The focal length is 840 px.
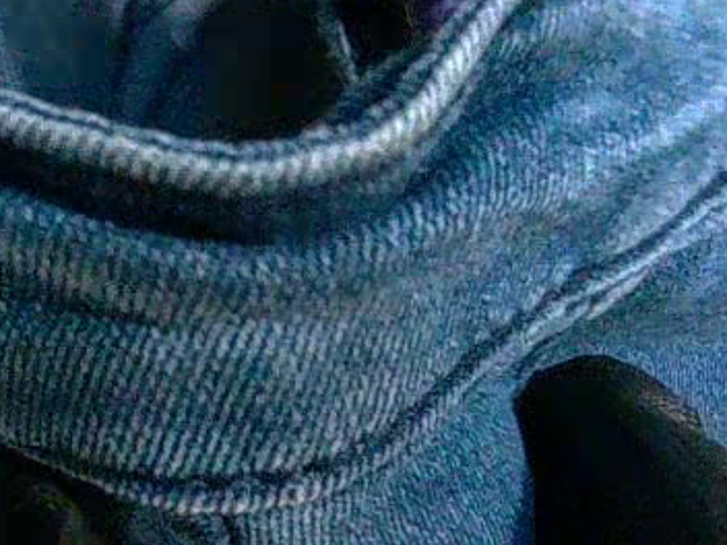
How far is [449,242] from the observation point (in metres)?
0.06

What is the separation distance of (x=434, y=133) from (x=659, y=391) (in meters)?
0.04

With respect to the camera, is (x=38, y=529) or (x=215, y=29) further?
(x=215, y=29)

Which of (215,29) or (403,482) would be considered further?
(215,29)

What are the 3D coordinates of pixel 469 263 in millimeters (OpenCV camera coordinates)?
(8, -1, 65)

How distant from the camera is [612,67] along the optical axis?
71 mm

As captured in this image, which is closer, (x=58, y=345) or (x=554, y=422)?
(x=58, y=345)

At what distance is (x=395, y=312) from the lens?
63 millimetres

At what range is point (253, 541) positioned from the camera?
0.213 feet

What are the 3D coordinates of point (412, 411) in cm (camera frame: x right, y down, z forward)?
(0.4, 1.2, 6.9)

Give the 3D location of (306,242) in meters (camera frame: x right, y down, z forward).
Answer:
(-0.004, -0.002, 0.058)

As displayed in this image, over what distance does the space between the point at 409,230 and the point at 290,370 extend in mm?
13

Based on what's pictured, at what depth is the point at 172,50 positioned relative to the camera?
0.13m

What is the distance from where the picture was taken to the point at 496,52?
65mm

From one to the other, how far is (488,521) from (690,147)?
3.8 centimetres

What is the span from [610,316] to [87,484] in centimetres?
5.8

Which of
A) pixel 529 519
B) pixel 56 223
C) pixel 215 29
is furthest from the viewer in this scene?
pixel 215 29

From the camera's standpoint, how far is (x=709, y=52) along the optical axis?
7.8 cm

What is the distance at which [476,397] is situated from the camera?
0.07 metres

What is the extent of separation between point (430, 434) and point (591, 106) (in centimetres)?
3.0

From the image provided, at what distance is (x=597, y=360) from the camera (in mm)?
93

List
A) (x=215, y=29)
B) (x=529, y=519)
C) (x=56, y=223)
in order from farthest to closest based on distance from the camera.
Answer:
(x=215, y=29), (x=529, y=519), (x=56, y=223)
